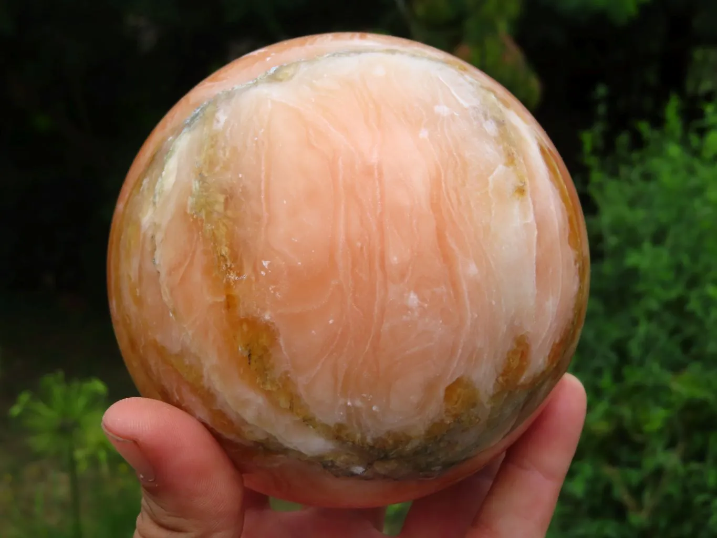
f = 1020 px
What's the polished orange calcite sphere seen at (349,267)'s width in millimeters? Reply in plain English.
That'd be about 104 mm.
